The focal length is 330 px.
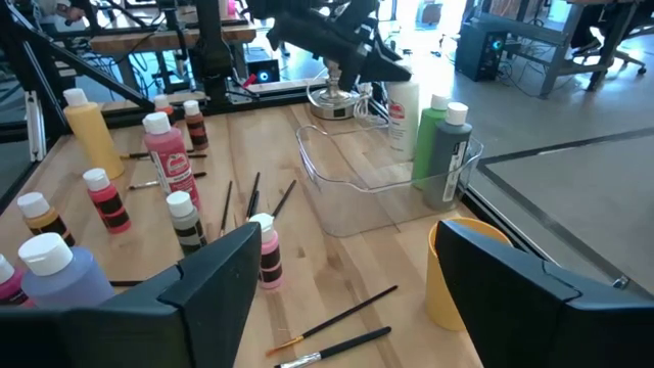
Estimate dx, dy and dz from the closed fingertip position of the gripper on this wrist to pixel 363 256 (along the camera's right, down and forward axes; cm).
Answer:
(4.1, 8.2, 34.3)

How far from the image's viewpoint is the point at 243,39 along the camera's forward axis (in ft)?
5.25

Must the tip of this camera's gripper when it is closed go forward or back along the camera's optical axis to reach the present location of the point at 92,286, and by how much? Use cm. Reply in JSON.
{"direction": "forward", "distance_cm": 16.6}

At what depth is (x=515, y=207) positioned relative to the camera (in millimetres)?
1809

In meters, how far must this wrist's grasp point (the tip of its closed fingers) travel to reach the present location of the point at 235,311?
0.04

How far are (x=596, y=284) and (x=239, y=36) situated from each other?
1.74 metres

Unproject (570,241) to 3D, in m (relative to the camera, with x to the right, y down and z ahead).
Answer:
(1.189, 0.288, 1.593)

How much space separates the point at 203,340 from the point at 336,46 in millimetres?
461

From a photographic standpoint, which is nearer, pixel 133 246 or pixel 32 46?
pixel 133 246

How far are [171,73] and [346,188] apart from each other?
2.62 m

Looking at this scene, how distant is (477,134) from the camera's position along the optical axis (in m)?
2.48

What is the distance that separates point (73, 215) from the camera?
20.78 inches

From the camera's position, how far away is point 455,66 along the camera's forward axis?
367.6 centimetres

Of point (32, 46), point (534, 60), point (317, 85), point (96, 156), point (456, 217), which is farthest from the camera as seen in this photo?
point (534, 60)

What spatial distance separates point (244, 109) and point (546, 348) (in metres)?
0.86

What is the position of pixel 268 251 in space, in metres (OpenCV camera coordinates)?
(-0.064, 0.078, 0.373)

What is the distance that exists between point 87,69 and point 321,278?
0.67 meters

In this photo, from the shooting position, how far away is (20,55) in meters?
0.65

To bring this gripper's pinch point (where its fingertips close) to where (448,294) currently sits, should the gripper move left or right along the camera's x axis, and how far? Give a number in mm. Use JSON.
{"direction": "right", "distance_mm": 112}

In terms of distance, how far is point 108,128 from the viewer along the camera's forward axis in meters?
0.78

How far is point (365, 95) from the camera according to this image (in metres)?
0.79

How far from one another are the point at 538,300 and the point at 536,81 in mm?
3948

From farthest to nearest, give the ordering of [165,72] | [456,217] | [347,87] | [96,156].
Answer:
[165,72]
[96,156]
[456,217]
[347,87]

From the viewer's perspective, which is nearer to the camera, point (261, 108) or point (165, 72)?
point (261, 108)

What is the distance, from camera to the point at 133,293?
0.06m

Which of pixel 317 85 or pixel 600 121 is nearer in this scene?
pixel 317 85

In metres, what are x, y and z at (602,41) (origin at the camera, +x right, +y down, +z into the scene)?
(2.677, -1.361, 3.177)
